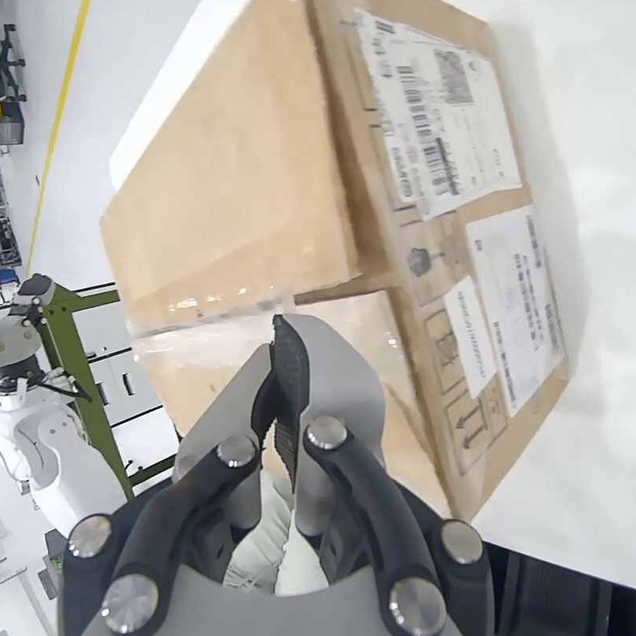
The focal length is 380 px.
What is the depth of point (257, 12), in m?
0.138
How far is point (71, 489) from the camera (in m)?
0.508
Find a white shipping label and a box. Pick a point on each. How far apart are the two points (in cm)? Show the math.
White shipping label: pixel (465, 314), depth ≈ 16.8 cm
Box: pixel (338, 151), depth ≈ 13.5 cm
Gap in the image plane ≈ 8.4 cm
Depth gap = 16.8 − 13.5 = 3.3 cm
Distance = √(gap in the image plane² + depth gap²) = √(8.4² + 3.3²) = 9.0 cm
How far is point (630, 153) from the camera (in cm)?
18.5
